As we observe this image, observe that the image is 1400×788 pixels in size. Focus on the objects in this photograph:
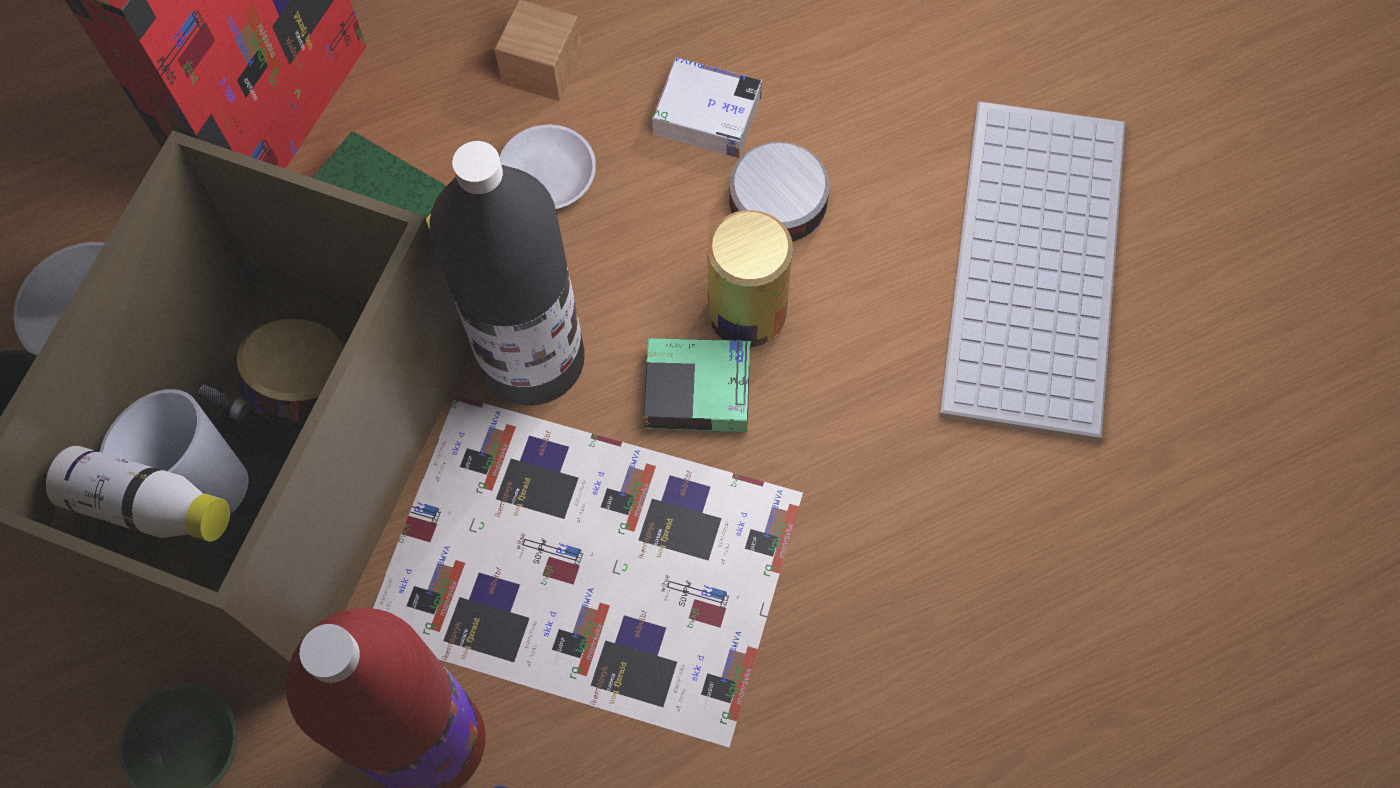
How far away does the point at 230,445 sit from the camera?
1188 mm

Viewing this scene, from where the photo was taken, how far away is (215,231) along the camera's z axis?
45.48 inches

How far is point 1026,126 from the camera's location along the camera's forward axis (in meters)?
1.294

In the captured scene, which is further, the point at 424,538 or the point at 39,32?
the point at 39,32

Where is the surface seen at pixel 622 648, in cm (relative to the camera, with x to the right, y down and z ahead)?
(-6.0, 19.6, 114.0)

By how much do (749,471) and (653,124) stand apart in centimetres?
32.7

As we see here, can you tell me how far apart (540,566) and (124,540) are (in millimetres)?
332

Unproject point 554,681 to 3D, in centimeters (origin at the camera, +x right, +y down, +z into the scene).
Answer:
(-11.1, 22.0, 113.1)

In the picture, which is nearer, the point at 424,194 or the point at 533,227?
the point at 533,227

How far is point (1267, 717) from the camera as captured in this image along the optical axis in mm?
1115

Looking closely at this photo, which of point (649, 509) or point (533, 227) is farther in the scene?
point (649, 509)

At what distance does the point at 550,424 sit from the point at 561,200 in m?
0.206

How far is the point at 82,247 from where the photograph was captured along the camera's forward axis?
4.098 feet

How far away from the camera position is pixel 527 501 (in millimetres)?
1186

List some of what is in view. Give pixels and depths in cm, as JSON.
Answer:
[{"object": "can", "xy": [748, 276], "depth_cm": 112.4}]

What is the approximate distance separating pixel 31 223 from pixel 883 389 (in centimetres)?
75.0

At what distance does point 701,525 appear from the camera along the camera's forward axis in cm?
117.7

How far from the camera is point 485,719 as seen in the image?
3.677 feet
